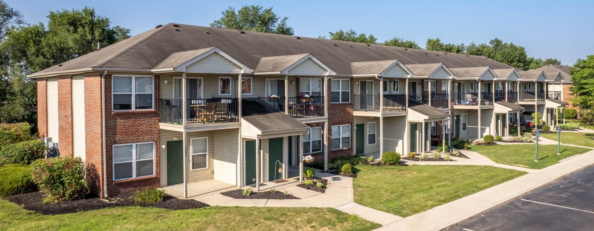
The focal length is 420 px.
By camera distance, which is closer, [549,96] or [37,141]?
[37,141]

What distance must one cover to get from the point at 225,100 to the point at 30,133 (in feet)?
55.9

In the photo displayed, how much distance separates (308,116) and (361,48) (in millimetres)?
13900

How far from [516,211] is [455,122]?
19.7m

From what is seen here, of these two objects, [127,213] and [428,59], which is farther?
[428,59]

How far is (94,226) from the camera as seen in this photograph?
38.1ft

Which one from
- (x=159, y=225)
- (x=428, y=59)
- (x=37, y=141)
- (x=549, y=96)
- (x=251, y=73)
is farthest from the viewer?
(x=549, y=96)

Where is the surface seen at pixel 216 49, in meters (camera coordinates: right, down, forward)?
(-3.03, -2.49, 15.93)

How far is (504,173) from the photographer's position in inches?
800

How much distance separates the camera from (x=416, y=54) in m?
36.7

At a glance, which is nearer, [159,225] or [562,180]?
[159,225]

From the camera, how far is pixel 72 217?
12.6 m

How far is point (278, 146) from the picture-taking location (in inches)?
751

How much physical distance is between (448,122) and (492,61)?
837 inches

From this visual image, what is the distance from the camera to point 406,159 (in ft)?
81.2

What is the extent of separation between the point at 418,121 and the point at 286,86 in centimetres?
988

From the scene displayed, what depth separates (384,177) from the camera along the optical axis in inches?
762

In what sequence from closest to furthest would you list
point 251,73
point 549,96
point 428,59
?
1. point 251,73
2. point 428,59
3. point 549,96

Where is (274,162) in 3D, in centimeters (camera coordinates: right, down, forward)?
(-101, 209, 1897)

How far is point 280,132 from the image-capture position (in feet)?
56.0

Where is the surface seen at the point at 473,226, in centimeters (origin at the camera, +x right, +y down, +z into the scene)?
(526, 332, 1268)

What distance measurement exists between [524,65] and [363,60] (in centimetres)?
6036

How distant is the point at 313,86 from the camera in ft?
72.4
